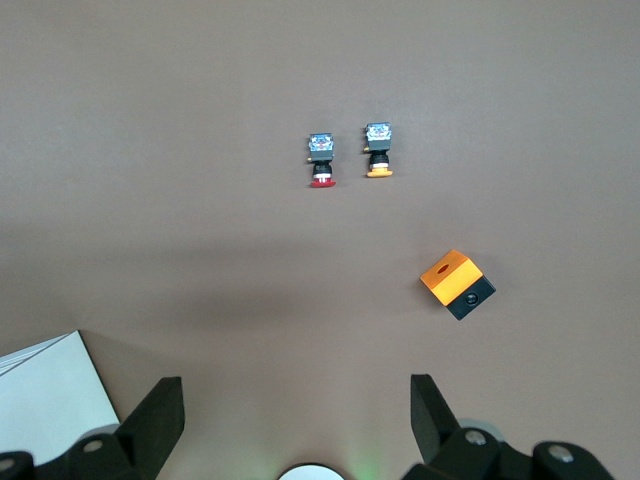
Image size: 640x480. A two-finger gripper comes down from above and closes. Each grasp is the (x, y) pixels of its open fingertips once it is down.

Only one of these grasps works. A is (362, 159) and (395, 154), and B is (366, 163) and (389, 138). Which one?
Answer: A

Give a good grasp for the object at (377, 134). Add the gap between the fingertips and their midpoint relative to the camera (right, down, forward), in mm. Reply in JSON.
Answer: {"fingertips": [[361, 151], [394, 149]], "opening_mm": 52, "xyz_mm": [85, -139, 592]}

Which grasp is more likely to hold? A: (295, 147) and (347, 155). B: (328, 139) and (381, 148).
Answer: A

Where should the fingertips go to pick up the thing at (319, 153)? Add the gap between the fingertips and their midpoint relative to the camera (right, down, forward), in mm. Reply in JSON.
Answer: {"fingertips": [[305, 162], [339, 161]], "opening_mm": 52, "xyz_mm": [0, -123, 598]}

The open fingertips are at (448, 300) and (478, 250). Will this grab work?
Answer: No

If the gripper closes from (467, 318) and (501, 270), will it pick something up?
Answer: No

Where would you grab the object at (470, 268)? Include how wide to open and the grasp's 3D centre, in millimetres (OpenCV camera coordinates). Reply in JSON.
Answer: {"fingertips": [[434, 304], [480, 265]], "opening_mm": 90, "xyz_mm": [205, 66, 586]}

